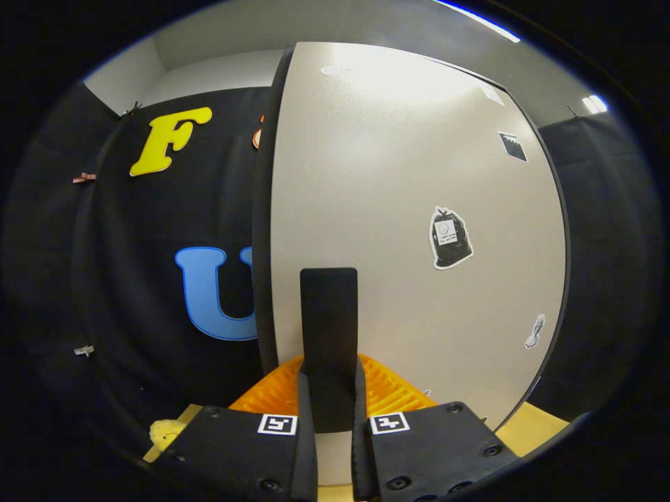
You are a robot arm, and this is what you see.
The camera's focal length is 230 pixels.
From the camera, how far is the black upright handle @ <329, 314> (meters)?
0.123 m

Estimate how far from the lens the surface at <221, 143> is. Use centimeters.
56.1 cm

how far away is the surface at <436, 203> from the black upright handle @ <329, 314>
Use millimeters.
135 mm

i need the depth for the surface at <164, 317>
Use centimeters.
47.5 cm

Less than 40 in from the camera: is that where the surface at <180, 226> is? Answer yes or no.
Yes

